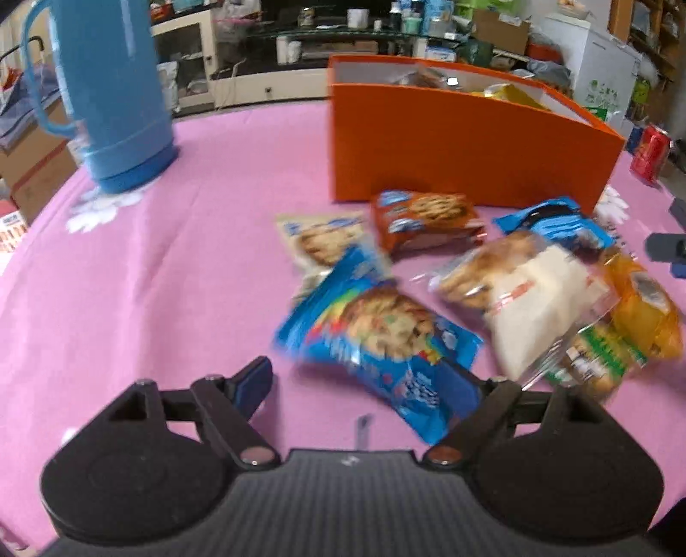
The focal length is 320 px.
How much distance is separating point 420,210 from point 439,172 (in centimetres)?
5.4

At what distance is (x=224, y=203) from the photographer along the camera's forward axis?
279 millimetres

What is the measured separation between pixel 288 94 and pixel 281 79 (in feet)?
0.300

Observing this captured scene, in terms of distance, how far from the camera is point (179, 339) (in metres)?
0.182

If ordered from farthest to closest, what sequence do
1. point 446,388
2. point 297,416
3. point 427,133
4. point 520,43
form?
point 520,43 > point 427,133 > point 297,416 > point 446,388

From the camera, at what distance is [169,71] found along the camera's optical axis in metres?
1.237

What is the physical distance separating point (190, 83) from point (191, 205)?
167.6 centimetres

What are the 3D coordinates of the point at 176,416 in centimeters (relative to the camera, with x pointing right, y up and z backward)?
(-5.6, -4.2, -8.4)

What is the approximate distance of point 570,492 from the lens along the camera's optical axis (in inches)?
1.58

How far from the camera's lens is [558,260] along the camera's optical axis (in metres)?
0.155

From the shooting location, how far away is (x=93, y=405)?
0.144 metres

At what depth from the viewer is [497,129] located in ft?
0.712

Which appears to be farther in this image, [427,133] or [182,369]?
[427,133]

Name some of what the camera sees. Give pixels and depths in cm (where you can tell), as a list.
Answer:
- blue thermos [107, 86]
- orange box [450, 145]: 23.1 cm
- blue cookie pack [386, 339]: 13.8 cm

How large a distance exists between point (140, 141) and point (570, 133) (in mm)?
449

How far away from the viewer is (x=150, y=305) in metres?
0.198

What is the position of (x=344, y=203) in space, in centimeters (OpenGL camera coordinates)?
(-0.7, 7.2, -27.6)

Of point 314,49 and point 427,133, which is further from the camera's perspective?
point 314,49
